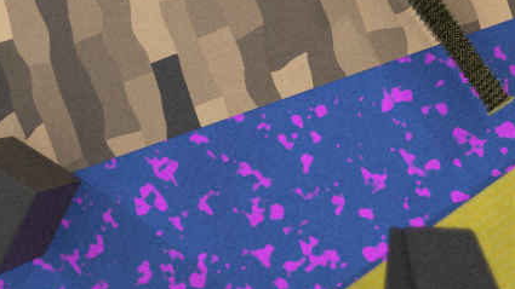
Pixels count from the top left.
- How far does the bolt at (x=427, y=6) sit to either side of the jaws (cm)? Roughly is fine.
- Right 5 cm
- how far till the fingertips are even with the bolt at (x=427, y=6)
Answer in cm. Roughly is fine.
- About 10 cm
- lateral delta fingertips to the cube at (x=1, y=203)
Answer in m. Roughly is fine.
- Left 0.05 m
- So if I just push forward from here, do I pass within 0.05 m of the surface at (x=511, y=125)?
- No
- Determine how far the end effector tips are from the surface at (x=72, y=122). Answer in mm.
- About 126 mm
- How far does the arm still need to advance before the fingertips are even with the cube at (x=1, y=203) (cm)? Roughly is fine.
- About 8 cm
